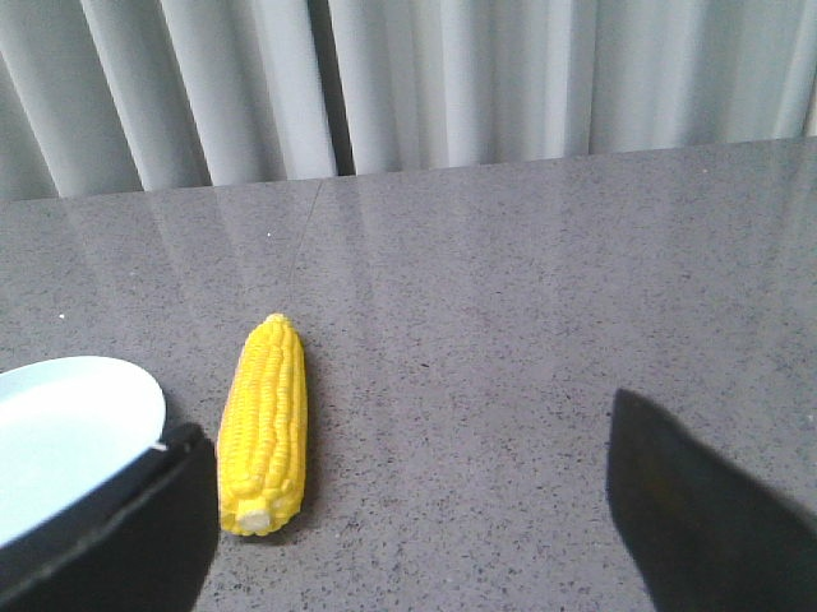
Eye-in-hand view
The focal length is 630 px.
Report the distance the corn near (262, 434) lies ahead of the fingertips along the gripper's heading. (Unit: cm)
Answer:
19 cm.
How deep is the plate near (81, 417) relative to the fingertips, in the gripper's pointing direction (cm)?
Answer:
27 cm.
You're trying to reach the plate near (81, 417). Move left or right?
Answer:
Left.
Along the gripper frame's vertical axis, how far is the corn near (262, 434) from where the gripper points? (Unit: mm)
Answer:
Down: 121 mm.
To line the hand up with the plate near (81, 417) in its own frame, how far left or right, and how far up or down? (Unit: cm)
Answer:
Left: 22 cm, then down: 16 cm.
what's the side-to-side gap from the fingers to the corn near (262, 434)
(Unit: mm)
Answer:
Left: 81 mm.
